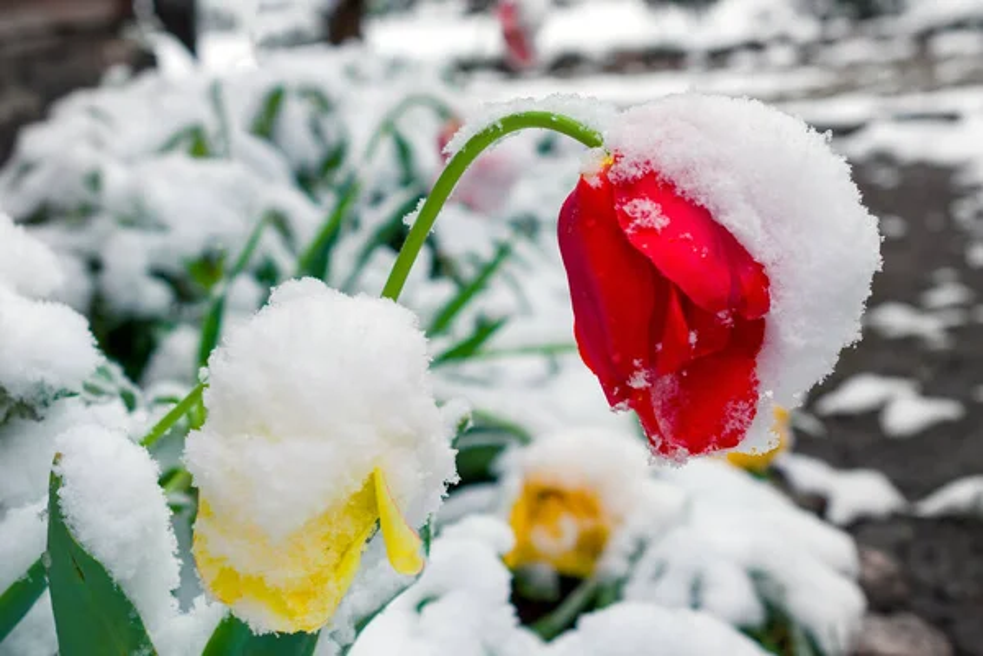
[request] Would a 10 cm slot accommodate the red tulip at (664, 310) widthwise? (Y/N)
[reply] Y.
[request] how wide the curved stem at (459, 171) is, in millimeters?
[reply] Around 4 mm across.
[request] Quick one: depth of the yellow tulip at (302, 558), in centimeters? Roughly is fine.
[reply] The camera is 32 cm from the yellow tulip at (302, 558).
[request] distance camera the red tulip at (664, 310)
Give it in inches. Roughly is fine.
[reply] Roughly 14 in.
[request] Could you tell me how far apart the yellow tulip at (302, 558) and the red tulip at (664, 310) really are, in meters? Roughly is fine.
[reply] approx 0.09 m
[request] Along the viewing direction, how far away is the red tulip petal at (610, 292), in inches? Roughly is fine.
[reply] 14 in from the camera.
